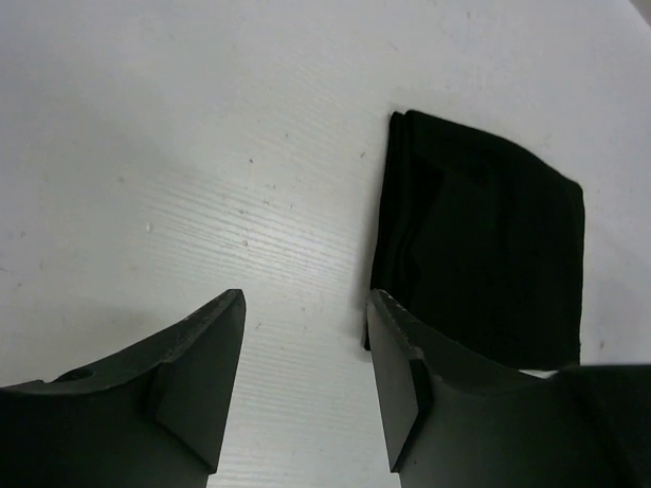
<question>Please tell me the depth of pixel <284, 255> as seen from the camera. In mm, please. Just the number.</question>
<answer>233</answer>
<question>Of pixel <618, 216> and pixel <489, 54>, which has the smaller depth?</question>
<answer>pixel <489, 54></answer>
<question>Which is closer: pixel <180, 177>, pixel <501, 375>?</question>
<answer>pixel <501, 375></answer>
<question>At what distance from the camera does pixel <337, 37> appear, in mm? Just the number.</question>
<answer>267</answer>
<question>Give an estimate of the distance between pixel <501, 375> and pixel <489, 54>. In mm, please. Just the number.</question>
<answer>353</answer>
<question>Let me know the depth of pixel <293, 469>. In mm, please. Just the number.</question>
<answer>226</answer>
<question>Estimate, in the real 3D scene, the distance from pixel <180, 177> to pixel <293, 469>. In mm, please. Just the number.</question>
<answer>170</answer>
